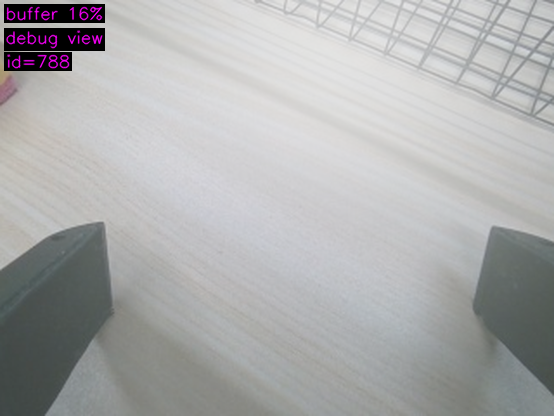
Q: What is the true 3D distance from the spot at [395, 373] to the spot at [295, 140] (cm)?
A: 7.0 cm
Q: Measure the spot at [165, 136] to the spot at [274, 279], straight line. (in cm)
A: 5.8 cm
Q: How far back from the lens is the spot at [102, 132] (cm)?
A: 11.8 cm
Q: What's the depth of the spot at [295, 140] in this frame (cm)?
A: 11.9 cm
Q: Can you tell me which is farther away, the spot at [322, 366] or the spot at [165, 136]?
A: the spot at [165, 136]
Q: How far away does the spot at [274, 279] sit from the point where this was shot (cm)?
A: 9.9 cm
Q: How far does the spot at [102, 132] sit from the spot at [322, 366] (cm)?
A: 9.5 cm
